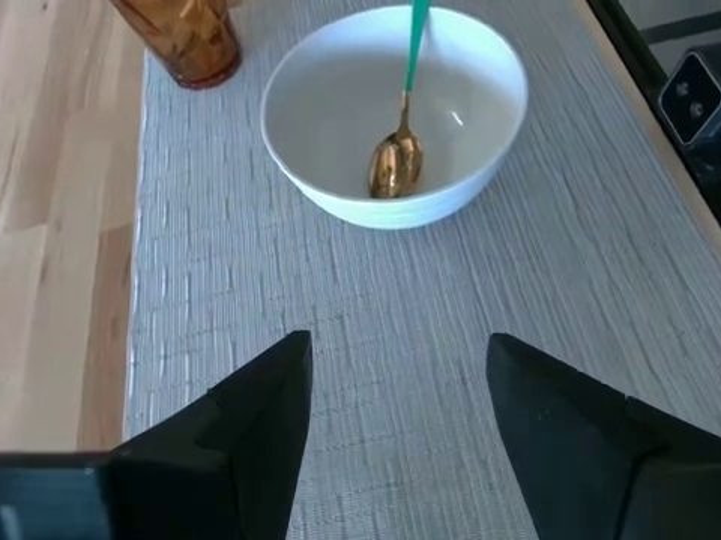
Query: Compare the depth of the spot at pixel (x=190, y=74) and the spot at pixel (x=708, y=92). Which is farther? Return JSON.
Result: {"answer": "spot at pixel (x=190, y=74)"}
Query: At which pixel can you see the gold spoon, and how far away, in mm? Return JSON.
Result: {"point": [397, 150], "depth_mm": 317}
Query: Please report the distance between the lens and the bowl near (x=395, y=111). [mm] Return JSON.
Result: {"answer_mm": 365}
Query: what depth is the spot at pixel (x=714, y=152) at
[mm] Return JSON.
Result: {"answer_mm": 291}
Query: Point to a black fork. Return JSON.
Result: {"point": null}
